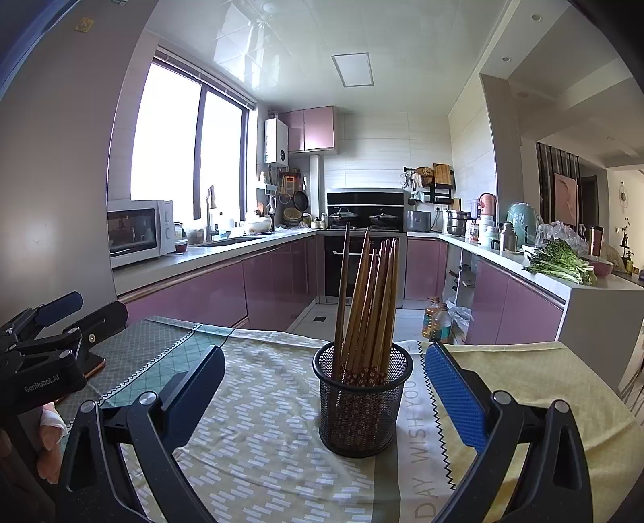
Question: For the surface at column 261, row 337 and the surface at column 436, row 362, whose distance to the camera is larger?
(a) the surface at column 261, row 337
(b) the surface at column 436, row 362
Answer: (a)

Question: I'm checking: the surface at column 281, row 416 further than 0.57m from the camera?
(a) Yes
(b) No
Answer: (b)

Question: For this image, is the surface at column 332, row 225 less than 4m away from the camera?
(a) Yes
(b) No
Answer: (a)

